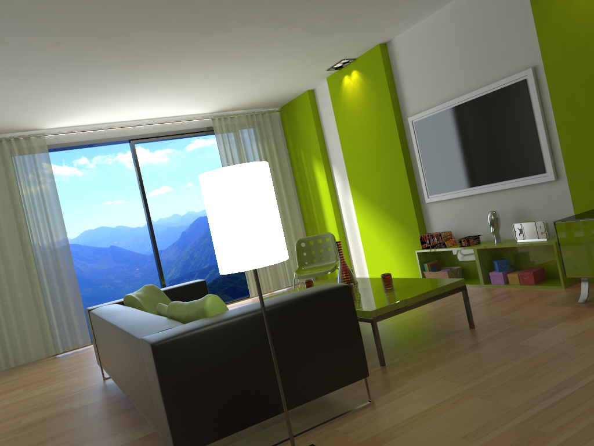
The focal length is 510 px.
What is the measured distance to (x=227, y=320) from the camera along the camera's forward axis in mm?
2258

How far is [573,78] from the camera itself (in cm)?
383

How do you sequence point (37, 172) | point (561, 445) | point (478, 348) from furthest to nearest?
point (37, 172)
point (478, 348)
point (561, 445)

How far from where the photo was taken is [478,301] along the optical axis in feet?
13.9

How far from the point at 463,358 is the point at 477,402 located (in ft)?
2.09

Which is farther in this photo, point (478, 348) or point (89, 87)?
point (89, 87)

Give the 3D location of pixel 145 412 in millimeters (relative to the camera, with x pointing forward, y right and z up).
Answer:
(2602, -764, -955)

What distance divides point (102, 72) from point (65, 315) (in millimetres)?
3000

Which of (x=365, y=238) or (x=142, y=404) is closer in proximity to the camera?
(x=142, y=404)

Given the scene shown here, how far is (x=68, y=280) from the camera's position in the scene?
240 inches

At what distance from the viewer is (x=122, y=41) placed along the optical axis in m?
4.05

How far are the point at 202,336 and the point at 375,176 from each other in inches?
167

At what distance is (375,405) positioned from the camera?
2.57 meters

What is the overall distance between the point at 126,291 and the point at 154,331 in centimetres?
1067

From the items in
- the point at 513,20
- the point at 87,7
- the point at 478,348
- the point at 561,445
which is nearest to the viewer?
the point at 561,445

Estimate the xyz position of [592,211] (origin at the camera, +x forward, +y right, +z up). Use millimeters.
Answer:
(3729, 2142, 82)

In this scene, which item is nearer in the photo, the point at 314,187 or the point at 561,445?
the point at 561,445

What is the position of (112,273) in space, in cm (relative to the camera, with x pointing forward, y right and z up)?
(1233, -442, -122)

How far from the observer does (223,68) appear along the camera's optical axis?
528 centimetres

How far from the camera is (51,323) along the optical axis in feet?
19.6

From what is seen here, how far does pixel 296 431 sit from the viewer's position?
247 cm

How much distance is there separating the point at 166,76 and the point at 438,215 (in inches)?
123

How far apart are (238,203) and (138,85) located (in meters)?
3.82
